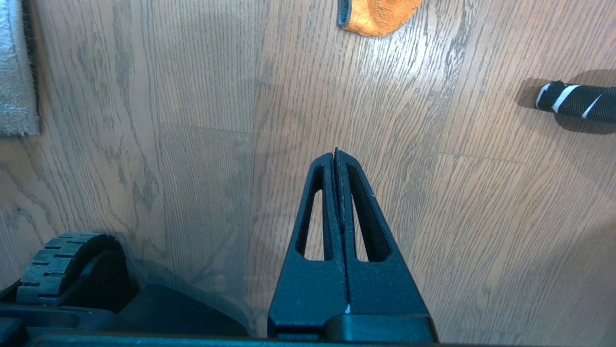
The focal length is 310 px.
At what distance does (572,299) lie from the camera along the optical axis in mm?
525

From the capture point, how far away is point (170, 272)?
512 mm

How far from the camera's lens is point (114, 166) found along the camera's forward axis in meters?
0.45

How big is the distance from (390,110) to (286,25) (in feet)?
0.56

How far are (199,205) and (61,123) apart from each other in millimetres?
217

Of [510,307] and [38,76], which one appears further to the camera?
[510,307]

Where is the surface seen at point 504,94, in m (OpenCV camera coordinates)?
(0.263, -0.105, 0.402)

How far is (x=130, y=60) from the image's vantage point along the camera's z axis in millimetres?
391

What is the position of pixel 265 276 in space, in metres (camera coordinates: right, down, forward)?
(-0.067, 0.171, 0.510)

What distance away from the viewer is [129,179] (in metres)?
0.45

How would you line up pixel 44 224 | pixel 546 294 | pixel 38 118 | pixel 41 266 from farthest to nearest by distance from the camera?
pixel 546 294
pixel 44 224
pixel 38 118
pixel 41 266

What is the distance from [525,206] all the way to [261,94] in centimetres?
42.6

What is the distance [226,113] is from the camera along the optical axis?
1.355 ft

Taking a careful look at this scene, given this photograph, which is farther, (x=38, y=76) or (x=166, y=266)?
(x=166, y=266)

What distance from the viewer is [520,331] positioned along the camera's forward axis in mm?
554

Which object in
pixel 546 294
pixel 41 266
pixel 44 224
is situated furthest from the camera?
pixel 546 294

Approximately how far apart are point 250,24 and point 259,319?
0.47 m

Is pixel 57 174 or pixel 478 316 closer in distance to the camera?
pixel 57 174

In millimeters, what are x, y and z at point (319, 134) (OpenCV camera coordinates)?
(18, -54, 421)

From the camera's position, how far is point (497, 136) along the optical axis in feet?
1.39

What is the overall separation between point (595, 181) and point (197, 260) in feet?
2.04

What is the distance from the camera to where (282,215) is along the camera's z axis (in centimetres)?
46.8

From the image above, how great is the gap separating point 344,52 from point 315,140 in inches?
4.65
